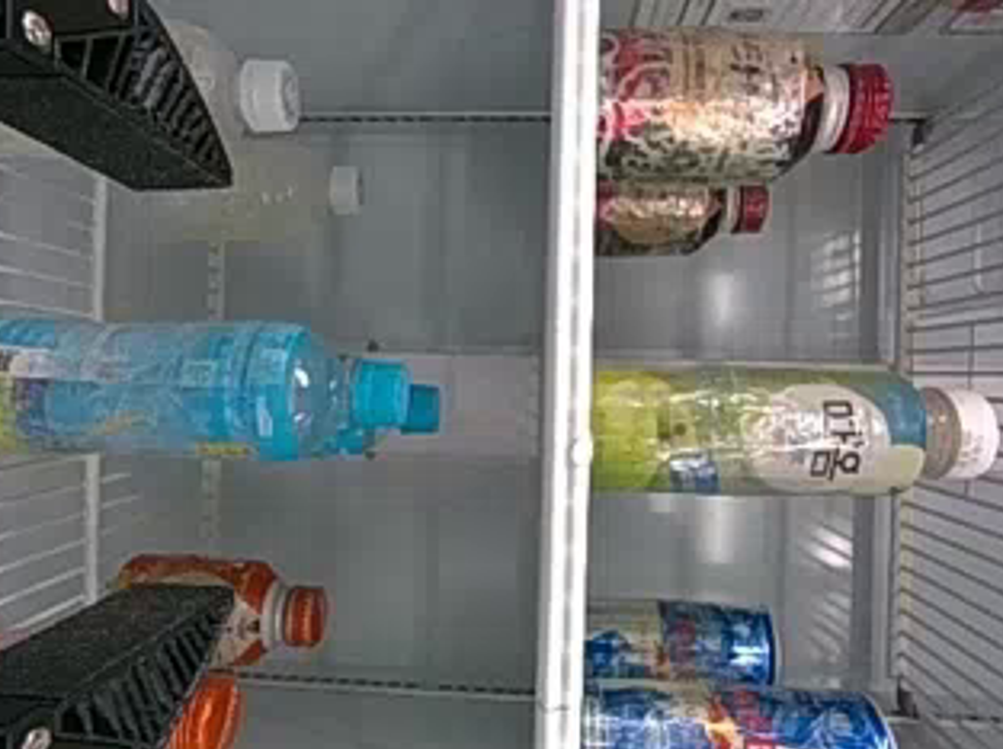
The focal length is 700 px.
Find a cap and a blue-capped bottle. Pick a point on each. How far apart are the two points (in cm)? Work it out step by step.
Cap: pixel (424, 411), depth ~ 42.9 cm
Blue-capped bottle: pixel (238, 392), depth ~ 29.6 cm
Offset across the image ~ 6.8 cm
Depth offset = 42.9 - 29.6 = 13.3 cm
Total distance = sqrt(offset across the image**2 + depth offset**2) = sqrt(6.8**2 + 13.3**2) = 14.9 cm
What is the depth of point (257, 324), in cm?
31.8
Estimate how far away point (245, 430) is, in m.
0.302
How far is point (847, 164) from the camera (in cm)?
56.8
